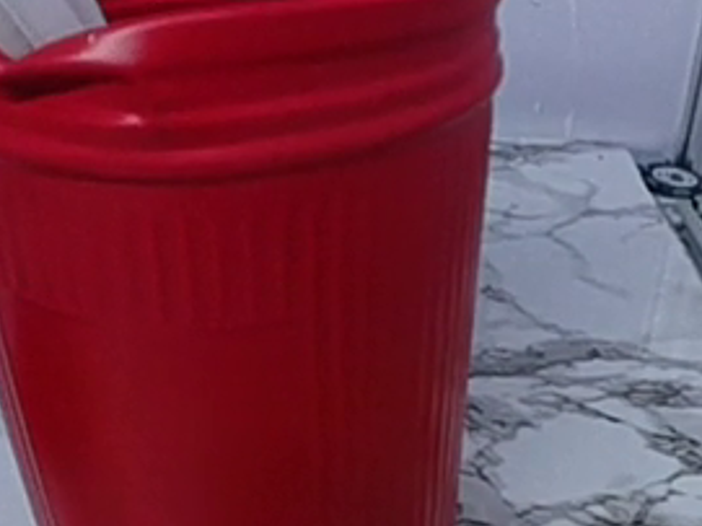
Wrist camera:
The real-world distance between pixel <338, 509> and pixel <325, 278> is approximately 0.05m.
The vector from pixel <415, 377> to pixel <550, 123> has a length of 0.39m.
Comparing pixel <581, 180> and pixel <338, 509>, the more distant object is pixel <581, 180>.
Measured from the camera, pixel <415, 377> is 0.16m away.
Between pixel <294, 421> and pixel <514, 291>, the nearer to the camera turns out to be pixel <294, 421>.
